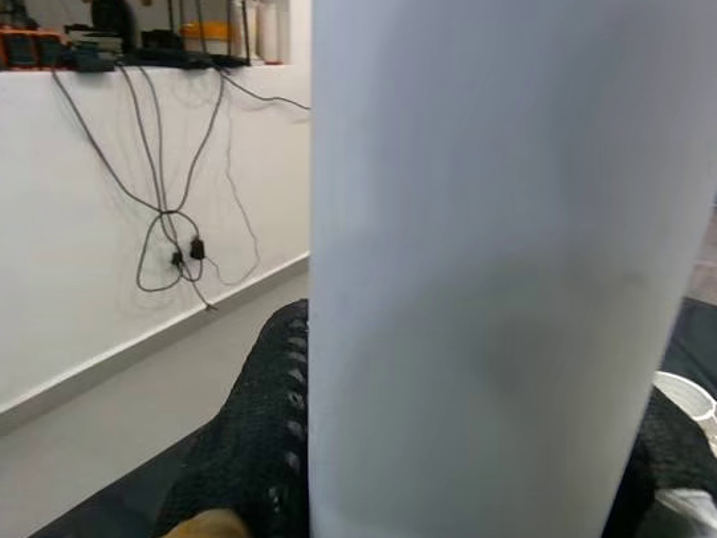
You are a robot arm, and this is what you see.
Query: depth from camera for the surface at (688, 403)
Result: 38.6 centimetres
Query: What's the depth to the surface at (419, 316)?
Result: 6.0 centimetres
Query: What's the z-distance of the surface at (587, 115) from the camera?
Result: 5.1 centimetres
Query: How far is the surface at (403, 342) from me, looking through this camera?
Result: 6.1 centimetres
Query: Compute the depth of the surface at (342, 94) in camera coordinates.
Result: 5.8 centimetres
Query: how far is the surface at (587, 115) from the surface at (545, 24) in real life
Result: 0.9 centimetres
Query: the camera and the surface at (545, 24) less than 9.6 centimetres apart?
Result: Yep
